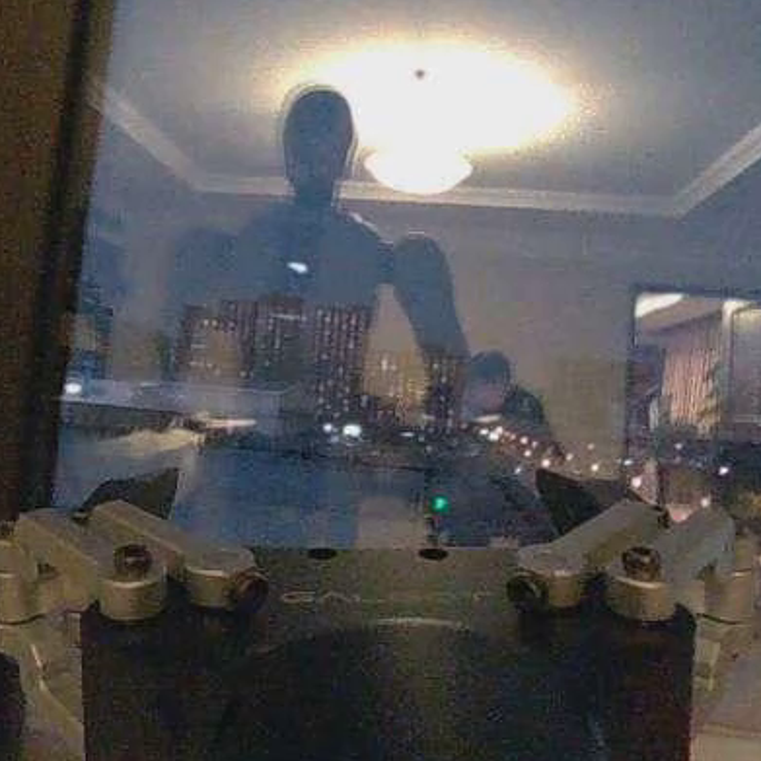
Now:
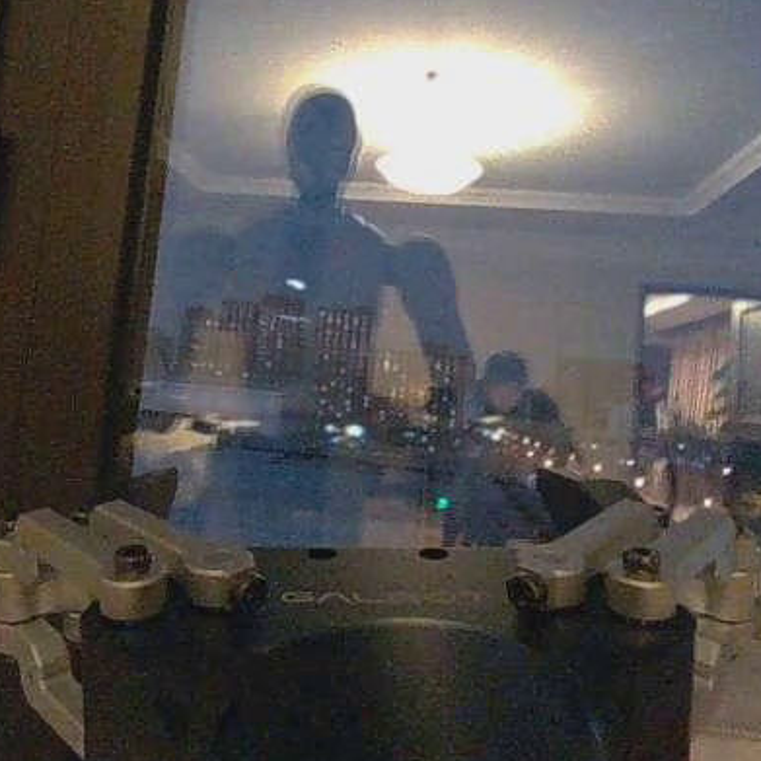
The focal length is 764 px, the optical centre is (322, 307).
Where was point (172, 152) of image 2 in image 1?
[97, 148]
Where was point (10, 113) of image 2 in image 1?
out of view
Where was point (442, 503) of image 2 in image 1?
moved
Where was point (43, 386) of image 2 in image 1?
out of view
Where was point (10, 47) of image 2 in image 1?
out of view
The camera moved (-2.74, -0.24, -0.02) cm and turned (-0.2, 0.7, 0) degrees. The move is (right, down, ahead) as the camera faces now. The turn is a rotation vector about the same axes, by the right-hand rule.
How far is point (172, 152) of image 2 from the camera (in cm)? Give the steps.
In image 1: (97, 148)
Lens distortion: small
Without the rotation = (97, 148) rotated by (0.2, -0.7, 0) degrees = (87, 145)
Shift in x = 87 - 172 = -85 px
Pixels from centre = 87 - 322 = -235 px
Depth = (focal length · move right - pixels from centre · move ahead) / shift = (764 · (-2.74) - (-235) · (-0.02)) / (-85) = (-2093.36 - 4.7) / (-85) = -2098.06 / (-85) = 24.7 cm
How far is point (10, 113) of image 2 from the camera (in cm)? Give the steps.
In image 1: out of view, so can't triangulate
Depth ≈ 24.0 cm
